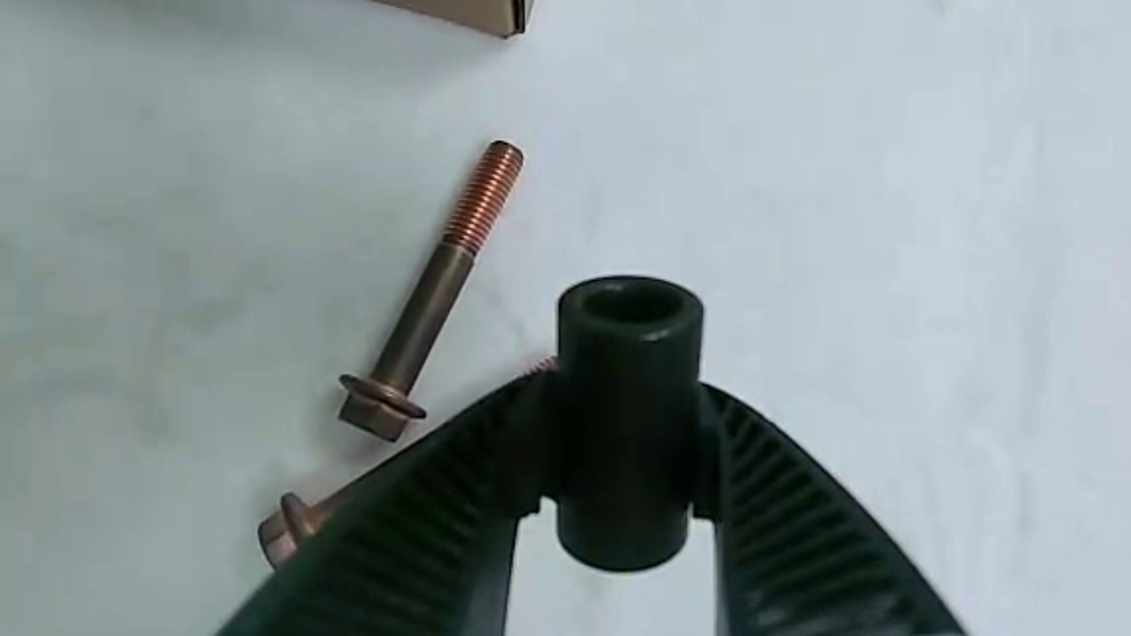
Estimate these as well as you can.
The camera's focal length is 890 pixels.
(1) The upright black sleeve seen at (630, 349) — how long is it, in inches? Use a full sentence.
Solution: The object referred to as the upright black sleeve seen at (630, 349) is roughly 1.7 in long.
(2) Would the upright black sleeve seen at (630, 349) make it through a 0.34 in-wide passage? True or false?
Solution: false
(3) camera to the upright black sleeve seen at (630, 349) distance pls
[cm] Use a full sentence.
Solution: From the viewpoint of this photo, the upright black sleeve seen at (630, 349) is 11.7 cm away.
